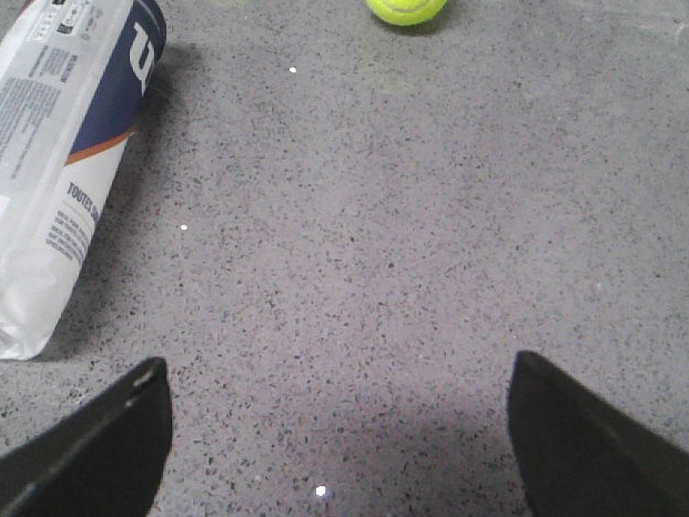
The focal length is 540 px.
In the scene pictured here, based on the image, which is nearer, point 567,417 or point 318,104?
point 567,417

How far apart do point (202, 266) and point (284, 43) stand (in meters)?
0.188

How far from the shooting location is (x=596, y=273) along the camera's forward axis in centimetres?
30.8

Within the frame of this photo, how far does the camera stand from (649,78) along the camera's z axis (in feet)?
1.290

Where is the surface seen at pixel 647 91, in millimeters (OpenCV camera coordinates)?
(213, -117, 386)

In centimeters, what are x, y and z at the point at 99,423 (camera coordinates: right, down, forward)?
(-3.8, 2.6, 8.6)

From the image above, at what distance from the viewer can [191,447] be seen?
0.818 feet

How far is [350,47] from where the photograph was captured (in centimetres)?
39.3

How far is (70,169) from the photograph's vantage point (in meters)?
0.256

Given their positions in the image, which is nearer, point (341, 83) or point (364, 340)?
point (364, 340)

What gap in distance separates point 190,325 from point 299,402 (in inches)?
2.69

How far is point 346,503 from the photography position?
242 millimetres

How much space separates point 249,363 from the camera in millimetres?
270

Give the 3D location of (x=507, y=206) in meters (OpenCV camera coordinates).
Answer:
(0.098, -0.031, 0.328)

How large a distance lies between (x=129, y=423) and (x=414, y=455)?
18.5 centimetres

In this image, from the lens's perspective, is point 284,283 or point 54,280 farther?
point 284,283

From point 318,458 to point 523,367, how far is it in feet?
0.536

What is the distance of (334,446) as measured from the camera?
0.831 ft

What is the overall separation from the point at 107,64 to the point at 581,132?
0.292 meters

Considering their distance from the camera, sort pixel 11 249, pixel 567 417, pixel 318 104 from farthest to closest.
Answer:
pixel 318 104 > pixel 11 249 > pixel 567 417

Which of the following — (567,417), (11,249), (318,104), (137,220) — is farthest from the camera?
(318,104)

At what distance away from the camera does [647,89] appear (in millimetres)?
388

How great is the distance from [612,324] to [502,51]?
217mm
